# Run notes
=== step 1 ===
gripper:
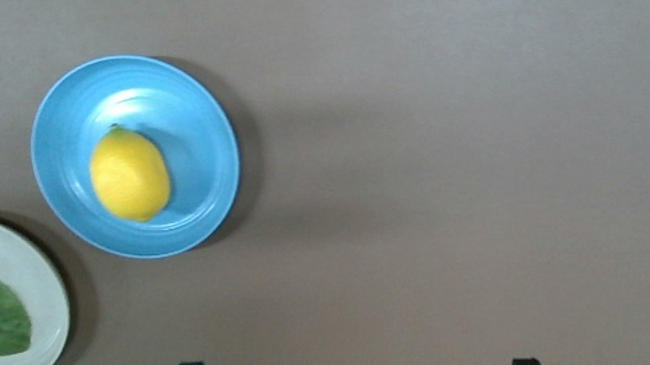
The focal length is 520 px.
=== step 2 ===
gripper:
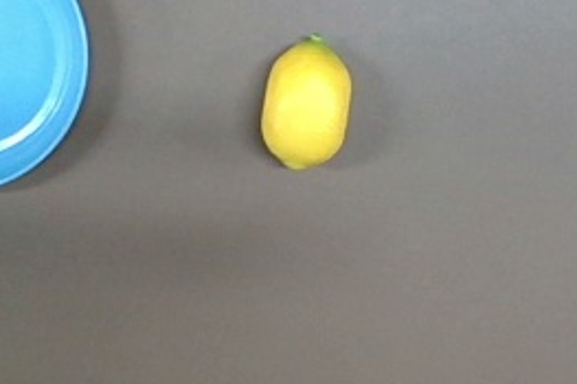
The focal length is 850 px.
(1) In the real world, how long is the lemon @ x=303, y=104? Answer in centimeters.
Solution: 9.1 centimeters
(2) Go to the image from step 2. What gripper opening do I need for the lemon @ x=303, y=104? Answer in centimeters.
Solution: 5.9 centimeters
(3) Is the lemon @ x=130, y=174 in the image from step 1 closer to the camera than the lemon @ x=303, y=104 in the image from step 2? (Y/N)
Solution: Y
